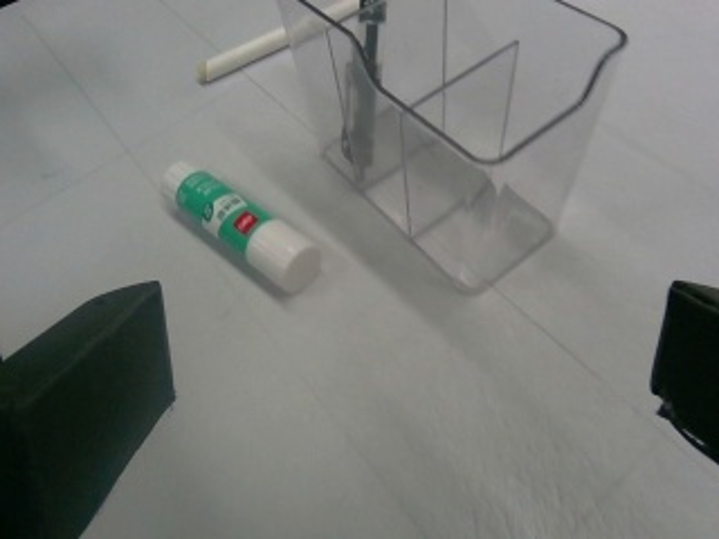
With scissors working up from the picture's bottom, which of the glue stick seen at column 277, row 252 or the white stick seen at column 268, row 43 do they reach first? the glue stick
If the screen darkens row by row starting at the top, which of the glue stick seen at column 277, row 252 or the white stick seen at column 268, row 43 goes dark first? the white stick
